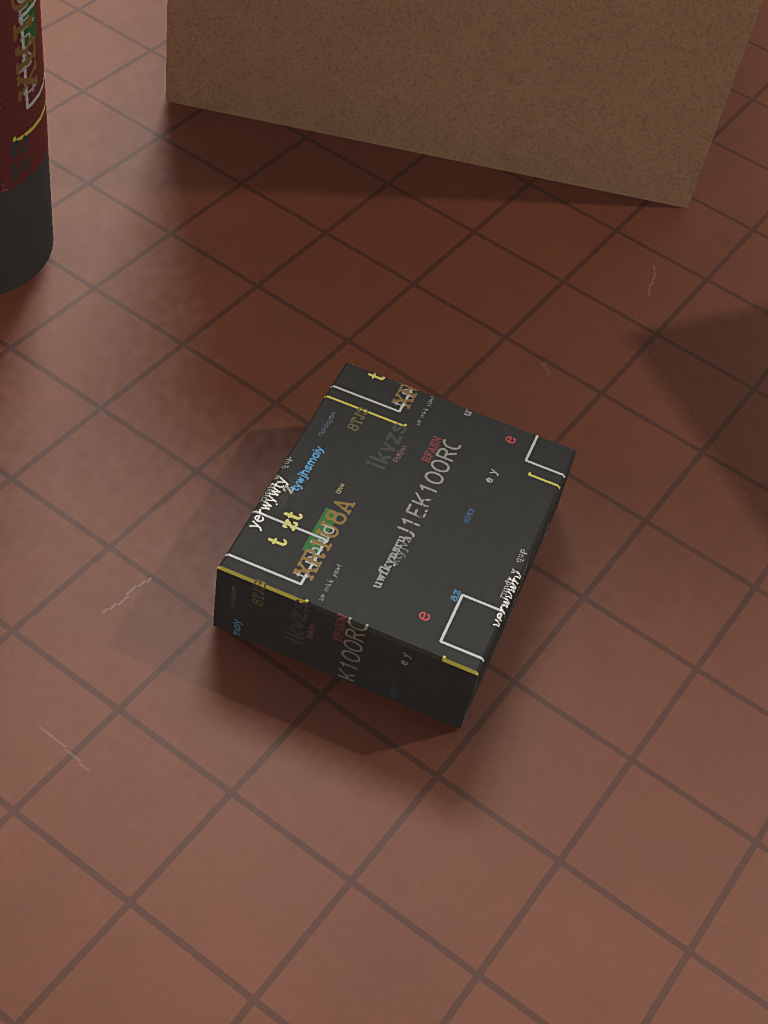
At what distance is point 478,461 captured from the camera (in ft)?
1.38

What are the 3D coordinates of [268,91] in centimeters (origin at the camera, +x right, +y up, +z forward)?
(-4.3, 15.5, 54.2)

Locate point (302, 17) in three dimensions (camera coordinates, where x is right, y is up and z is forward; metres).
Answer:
(-0.029, 0.174, 0.517)

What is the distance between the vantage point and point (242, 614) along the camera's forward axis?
395mm

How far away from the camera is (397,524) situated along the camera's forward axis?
401 mm

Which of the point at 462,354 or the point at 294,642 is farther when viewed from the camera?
the point at 462,354

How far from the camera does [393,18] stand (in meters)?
0.51

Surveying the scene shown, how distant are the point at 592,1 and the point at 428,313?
11.8 centimetres

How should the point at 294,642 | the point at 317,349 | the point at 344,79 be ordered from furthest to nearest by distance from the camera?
the point at 344,79
the point at 317,349
the point at 294,642

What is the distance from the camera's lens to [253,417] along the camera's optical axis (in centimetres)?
45.7

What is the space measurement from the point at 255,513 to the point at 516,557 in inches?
2.82

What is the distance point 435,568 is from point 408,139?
0.22 metres

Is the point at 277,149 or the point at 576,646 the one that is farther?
the point at 277,149

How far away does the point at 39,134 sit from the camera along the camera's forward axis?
45.0 centimetres

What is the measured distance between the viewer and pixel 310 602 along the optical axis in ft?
1.25

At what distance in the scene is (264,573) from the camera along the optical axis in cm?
38.5

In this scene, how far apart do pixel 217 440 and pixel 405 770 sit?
124mm

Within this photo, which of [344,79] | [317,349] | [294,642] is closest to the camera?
[294,642]

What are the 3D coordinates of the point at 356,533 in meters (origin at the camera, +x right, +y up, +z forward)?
(-0.007, -0.006, 0.397)

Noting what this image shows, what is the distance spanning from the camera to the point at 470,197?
21.23 inches

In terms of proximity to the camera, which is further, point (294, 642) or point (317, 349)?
point (317, 349)

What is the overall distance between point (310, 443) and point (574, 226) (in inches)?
6.81
